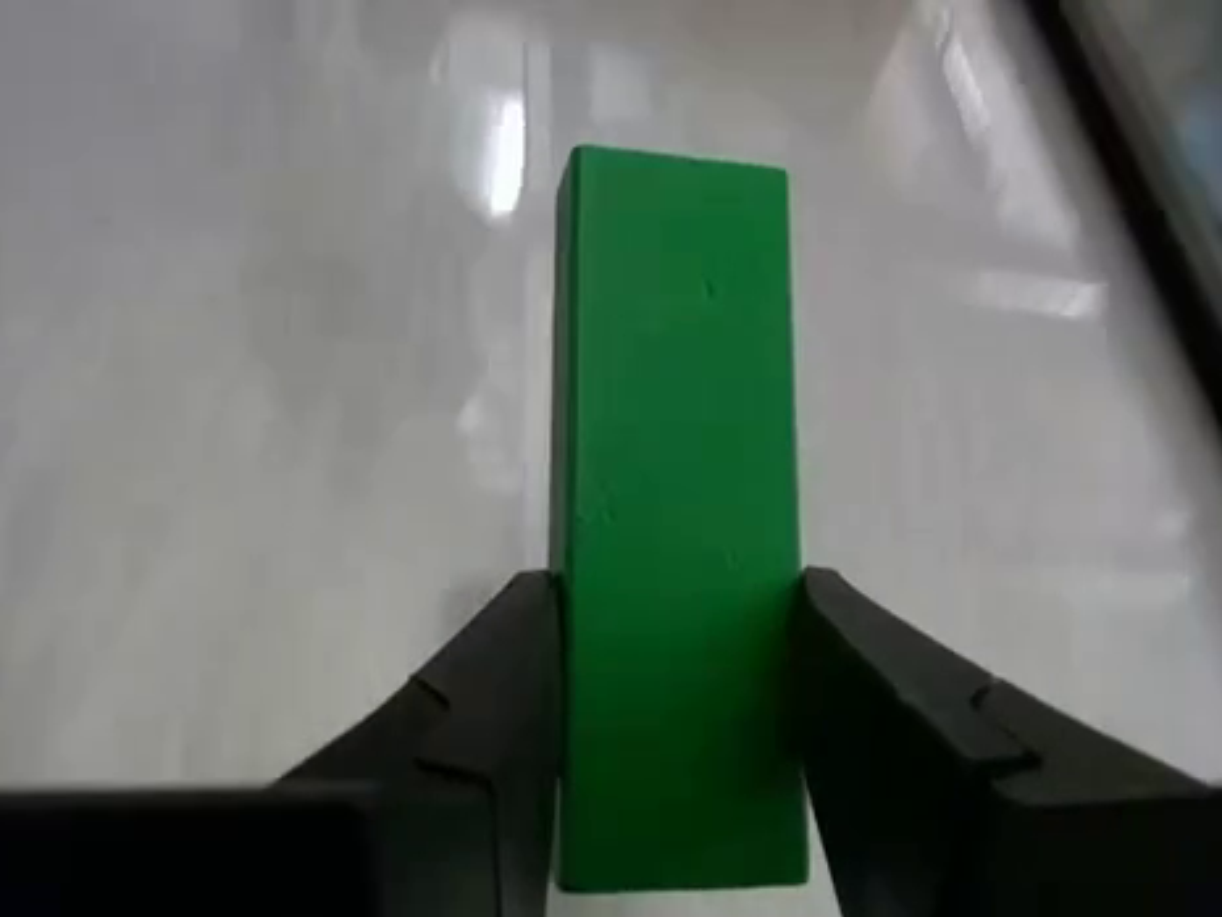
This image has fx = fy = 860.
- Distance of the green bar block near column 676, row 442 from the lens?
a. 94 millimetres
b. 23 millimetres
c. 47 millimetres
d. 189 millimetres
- a
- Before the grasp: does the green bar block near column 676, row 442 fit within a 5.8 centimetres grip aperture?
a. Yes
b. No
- a
